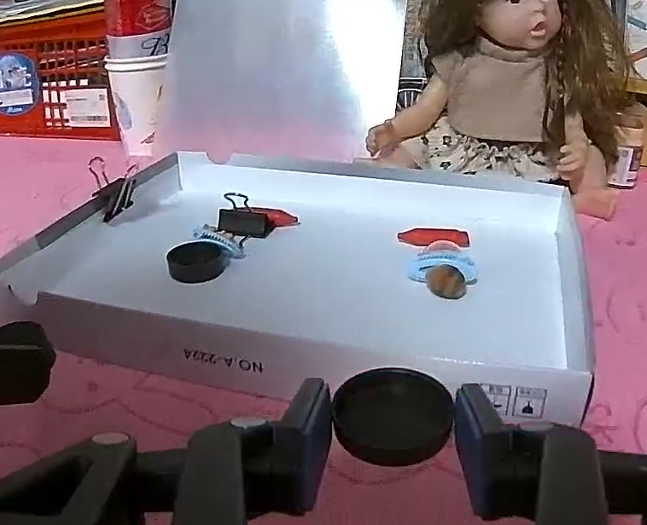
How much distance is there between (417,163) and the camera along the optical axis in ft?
1.729

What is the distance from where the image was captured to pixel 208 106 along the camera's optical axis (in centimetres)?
57.3

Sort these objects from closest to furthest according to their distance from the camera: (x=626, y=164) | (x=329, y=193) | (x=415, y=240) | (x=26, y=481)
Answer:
(x=26, y=481) < (x=415, y=240) < (x=329, y=193) < (x=626, y=164)

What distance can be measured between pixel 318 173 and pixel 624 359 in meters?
0.259

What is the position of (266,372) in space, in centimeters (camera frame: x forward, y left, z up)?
(26.6, 2.4, -4.6)

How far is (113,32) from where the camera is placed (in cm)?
55.7

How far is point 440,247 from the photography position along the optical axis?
1.286 feet

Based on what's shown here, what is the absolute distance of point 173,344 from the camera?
275mm

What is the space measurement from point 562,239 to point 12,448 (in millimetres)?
334

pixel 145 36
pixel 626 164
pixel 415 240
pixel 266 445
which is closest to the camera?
pixel 266 445

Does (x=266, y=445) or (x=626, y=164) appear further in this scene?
(x=626, y=164)

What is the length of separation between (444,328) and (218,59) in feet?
1.219

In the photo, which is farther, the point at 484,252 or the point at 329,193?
the point at 329,193

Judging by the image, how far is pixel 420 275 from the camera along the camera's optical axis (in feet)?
1.201

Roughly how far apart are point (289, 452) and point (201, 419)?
0.567 feet

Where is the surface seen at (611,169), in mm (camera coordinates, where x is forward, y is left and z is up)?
(498, -244, 79)

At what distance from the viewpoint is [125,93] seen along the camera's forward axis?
0.583m

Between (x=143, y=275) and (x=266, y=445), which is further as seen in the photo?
(x=143, y=275)

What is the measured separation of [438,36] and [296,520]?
16.50 inches

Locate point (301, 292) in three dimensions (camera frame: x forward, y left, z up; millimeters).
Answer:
(355, 12, -17)

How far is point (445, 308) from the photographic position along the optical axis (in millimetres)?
336

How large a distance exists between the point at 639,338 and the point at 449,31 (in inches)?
11.98

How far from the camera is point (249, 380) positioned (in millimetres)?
271
